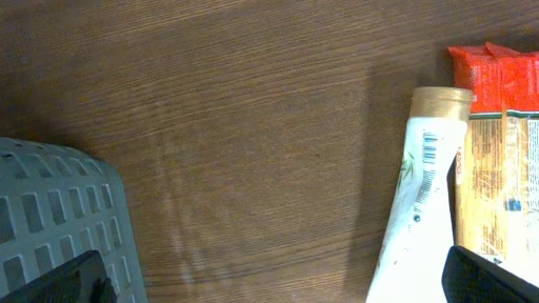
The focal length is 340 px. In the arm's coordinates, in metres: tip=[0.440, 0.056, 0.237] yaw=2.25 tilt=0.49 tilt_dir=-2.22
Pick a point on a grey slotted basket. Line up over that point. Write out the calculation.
Grey slotted basket: pixel (34, 208)
Where the gripper would land: (307, 187)
Offset right in the image: about -0.172 m
Offset up in the image: about -0.006 m
Image right, in the arm's axes = (cos(yaw), sin(yaw)) = (cos(2.25), sin(2.25)) = (-0.628, 0.778)
Image up, in the arm's axes = (-sin(yaw), cos(yaw)) = (-0.778, -0.628)
Move = offset right * image right + offset up * image up = -0.172 * (-0.628, 0.778) + (-0.006) * (-0.778, -0.628) = (0.113, -0.130) m
Goal = tip + move = (0.440, 0.056) + (0.113, -0.130) = (0.553, -0.074) m
Distance to move = sqrt(0.113^2 + (-0.130)^2) = 0.172 m
Lined up before moving (within 0.02 m)? 0.172 >= 0.02, so no
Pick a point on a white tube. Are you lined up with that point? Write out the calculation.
White tube: pixel (405, 295)
Where the gripper would land: (307, 187)
Offset right in the image: about 0.090 m
Offset up in the image: about -0.093 m
Image right, in the arm's axes = (cos(yaw), sin(yaw)) = (cos(2.25), sin(2.25)) = (-0.628, 0.778)
Image up, in the arm's axes = (-sin(yaw), cos(yaw)) = (-0.778, -0.628)
Move = offset right * image right + offset up * image up = 0.090 * (-0.628, 0.778) + (-0.093) * (-0.778, -0.628) = (0.016, 0.128) m
Goal = tip + move = (0.440, 0.056) + (0.016, 0.128) = (0.456, 0.184) m
Distance to move = sqrt(0.016^2 + 0.128^2) = 0.129 m
Lined up (within 0.02 m)? 0.129 >= 0.02, so no
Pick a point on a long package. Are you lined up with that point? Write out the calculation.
Long package: pixel (511, 205)
Where the gripper would land: (307, 187)
Offset right in the image: about 0.173 m
Offset up in the image: about -0.009 m
Image right, in the arm's axes = (cos(yaw), sin(yaw)) = (cos(2.25), sin(2.25)) = (-0.628, 0.778)
Image up, in the arm's axes = (-sin(yaw), cos(yaw)) = (-0.778, -0.628)
Move = offset right * image right + offset up * image up = 0.173 * (-0.628, 0.778) + (-0.009) * (-0.778, -0.628) = (-0.102, 0.140) m
Goal = tip + move = (0.440, 0.056) + (-0.102, 0.140) = (0.338, 0.196) m
Distance to move = sqrt((-0.102)^2 + 0.140^2) = 0.173 m
Lined up (within 0.02 m)? 0.173 >= 0.02, so no
